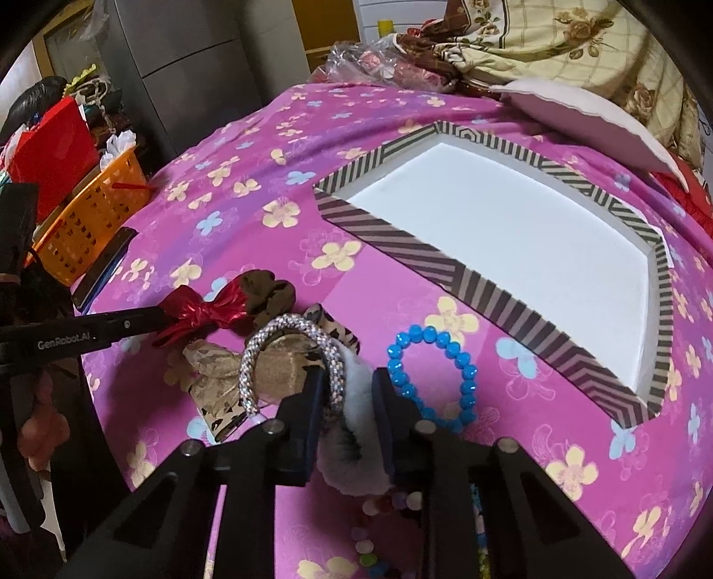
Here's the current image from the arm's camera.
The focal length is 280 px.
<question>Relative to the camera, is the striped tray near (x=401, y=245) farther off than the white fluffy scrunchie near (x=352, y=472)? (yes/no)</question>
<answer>Yes</answer>
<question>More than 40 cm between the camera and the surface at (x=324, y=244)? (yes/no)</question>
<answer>No</answer>
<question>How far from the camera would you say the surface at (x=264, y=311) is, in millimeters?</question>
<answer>169 mm</answer>
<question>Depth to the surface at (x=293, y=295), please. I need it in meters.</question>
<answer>0.163 m</answer>
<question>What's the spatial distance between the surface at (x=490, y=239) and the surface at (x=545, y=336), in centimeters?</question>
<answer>10.8 cm</answer>
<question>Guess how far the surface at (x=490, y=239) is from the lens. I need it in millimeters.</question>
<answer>207 mm</answer>
